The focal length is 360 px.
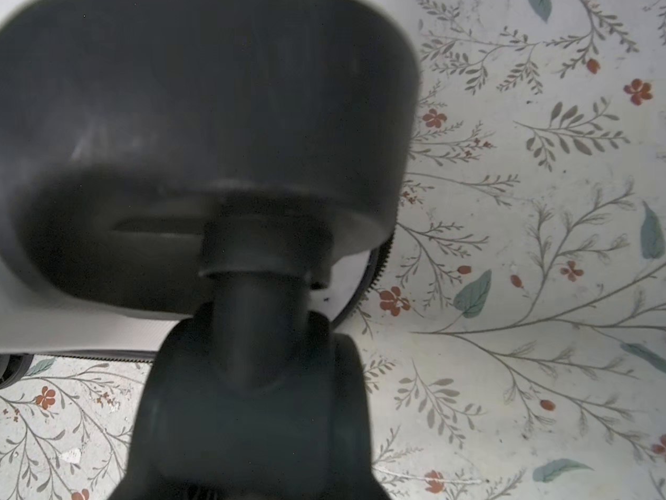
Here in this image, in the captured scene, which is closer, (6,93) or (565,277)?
(6,93)

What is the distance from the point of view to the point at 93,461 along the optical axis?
0.689 ft

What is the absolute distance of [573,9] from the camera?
0.306 metres

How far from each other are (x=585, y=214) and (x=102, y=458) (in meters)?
0.357

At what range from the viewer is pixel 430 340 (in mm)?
249

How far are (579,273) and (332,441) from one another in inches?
9.96

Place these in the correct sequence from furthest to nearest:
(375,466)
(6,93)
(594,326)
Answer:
(594,326)
(375,466)
(6,93)

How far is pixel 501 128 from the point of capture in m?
0.284

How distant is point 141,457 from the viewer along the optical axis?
57mm

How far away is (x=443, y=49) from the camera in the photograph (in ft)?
0.965

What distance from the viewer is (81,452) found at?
0.690 feet

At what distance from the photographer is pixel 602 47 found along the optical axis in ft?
0.987

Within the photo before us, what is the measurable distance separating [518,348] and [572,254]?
2.62 inches

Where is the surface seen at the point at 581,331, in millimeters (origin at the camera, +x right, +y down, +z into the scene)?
(147, 48, 257)

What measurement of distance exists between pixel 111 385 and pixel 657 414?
34.1 cm

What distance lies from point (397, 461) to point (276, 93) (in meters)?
0.236

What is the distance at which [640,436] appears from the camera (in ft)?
0.811

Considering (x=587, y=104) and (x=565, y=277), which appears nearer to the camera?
(x=565, y=277)

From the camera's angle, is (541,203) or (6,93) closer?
(6,93)

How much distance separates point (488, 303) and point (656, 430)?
10.7 centimetres

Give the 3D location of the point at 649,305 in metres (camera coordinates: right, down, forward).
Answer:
(0.185, 0.033, 0.264)

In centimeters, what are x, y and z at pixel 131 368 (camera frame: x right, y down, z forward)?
(-14.4, 8.0, 22.6)

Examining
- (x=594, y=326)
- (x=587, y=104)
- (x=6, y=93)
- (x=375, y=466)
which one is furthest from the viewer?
(x=587, y=104)
